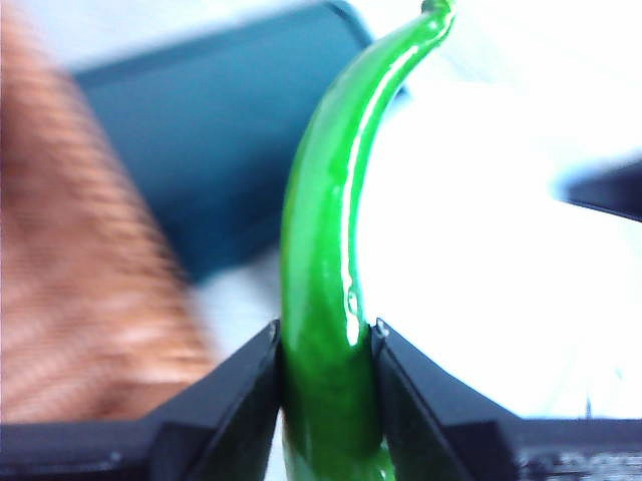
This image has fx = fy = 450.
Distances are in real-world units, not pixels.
Can you estimate how far point (236, 320) is from point (427, 360)?
21.4cm.

Which is the more distant of point (203, 172) and point (427, 360)?
Point (203, 172).

distance from camera to point (151, 138)?
30.4cm.

Estimate the distance that separates point (203, 172) and point (370, 341).
22.7cm.

